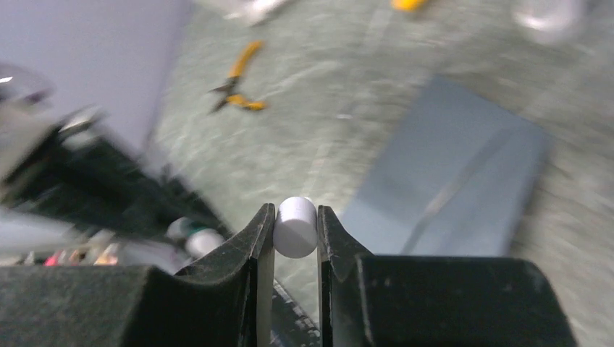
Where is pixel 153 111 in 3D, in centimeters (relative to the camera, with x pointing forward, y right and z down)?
(76.7, -39.2, -14.8)

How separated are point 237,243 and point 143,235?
0.174m

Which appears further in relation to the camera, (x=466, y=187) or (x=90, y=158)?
(x=466, y=187)

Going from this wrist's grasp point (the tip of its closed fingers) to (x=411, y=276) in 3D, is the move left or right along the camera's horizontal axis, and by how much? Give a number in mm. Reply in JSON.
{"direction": "right", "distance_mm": 16}

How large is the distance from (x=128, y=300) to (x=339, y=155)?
0.370 meters

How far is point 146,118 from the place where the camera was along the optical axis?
766 millimetres

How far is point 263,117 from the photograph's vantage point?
19.68 inches

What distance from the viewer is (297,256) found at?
0.134m

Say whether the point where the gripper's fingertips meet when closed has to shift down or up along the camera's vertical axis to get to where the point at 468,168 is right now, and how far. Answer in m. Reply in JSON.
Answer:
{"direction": "up", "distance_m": 0.022}

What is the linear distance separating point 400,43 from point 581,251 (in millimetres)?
259

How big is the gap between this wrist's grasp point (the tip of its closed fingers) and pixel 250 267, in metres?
0.065

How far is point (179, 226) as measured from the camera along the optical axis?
24.8 cm

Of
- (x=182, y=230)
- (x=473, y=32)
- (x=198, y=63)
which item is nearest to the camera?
(x=182, y=230)

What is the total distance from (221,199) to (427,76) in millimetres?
395

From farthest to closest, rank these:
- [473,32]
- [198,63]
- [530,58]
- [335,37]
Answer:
[198,63]
[335,37]
[473,32]
[530,58]

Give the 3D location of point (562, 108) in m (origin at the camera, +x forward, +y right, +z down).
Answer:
(0.255, 0.205, -0.052)

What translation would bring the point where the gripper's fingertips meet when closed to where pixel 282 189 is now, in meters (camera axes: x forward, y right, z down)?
(0.313, -0.038, 0.006)

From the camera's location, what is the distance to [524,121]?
27.2cm

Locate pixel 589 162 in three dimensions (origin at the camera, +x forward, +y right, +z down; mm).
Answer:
(242, 215, -8)

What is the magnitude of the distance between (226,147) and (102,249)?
59.0cm

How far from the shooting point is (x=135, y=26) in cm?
65.5

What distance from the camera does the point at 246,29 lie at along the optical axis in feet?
1.783

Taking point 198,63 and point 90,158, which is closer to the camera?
point 90,158

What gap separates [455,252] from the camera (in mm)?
302

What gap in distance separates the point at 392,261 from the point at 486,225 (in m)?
0.296

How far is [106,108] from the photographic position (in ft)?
2.291

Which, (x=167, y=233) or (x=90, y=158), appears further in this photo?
(x=167, y=233)
